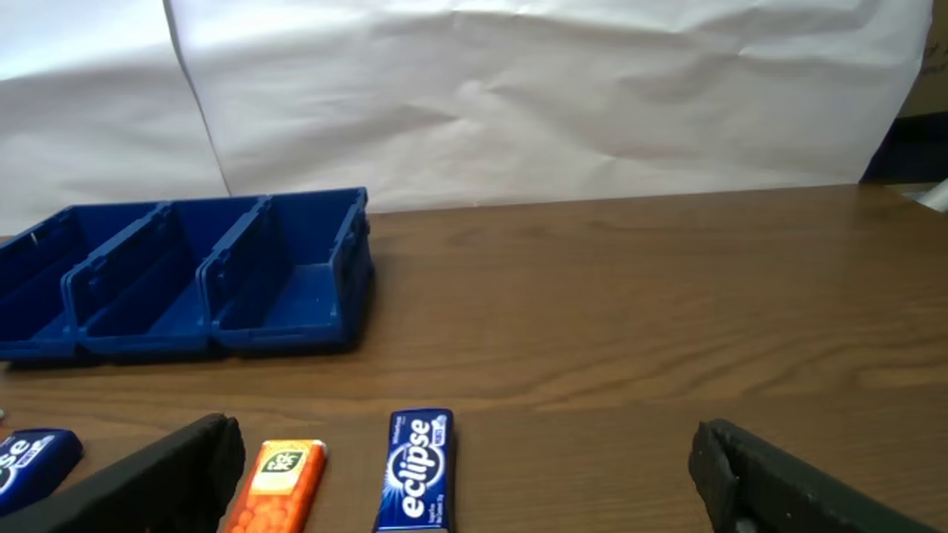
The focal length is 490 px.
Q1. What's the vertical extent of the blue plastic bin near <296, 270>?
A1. 8.2 cm

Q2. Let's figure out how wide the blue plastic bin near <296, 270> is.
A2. 13.8 cm

